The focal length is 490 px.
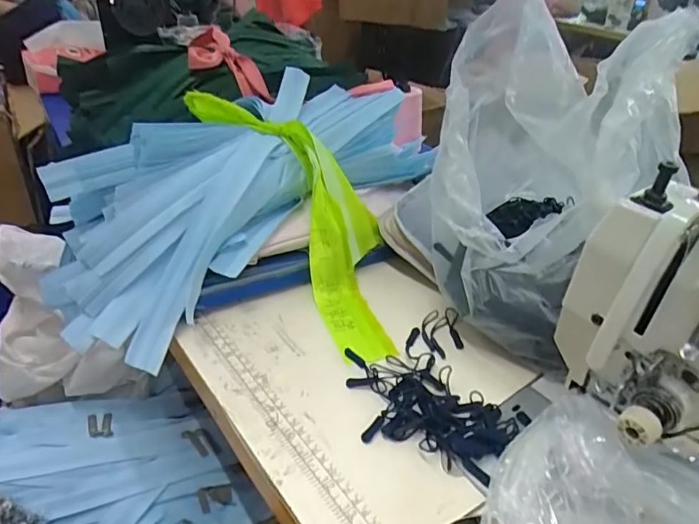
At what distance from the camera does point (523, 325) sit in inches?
17.26

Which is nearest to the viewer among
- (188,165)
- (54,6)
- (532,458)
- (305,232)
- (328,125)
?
(532,458)

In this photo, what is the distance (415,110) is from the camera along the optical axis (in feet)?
2.633

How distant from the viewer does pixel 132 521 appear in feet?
1.822

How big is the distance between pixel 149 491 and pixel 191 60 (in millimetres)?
530

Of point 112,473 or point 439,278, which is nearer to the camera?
point 439,278

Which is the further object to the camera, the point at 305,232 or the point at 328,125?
the point at 328,125

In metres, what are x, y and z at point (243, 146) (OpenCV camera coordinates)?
(-0.116, -0.128, 0.541)

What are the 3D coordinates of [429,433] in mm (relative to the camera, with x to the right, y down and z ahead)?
(65, 140, 396)

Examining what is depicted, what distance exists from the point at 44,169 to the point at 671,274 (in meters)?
0.505

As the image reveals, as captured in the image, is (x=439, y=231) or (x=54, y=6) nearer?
(x=439, y=231)

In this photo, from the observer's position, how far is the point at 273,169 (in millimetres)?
551

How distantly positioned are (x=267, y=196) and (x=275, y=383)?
0.703 feet

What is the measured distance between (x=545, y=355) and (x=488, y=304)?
76 millimetres

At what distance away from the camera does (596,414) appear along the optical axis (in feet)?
1.069

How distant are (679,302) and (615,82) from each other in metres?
0.149

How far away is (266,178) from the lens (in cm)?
54.2

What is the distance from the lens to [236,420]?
401 mm

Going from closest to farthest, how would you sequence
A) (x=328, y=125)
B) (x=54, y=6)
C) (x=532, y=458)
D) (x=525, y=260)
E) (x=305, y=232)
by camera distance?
(x=532, y=458), (x=525, y=260), (x=305, y=232), (x=328, y=125), (x=54, y=6)

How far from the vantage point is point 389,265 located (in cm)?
60.2

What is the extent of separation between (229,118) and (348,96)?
18.4 cm

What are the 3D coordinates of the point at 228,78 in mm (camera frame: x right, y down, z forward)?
(-159, -242, 647)

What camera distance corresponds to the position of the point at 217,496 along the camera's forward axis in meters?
0.616
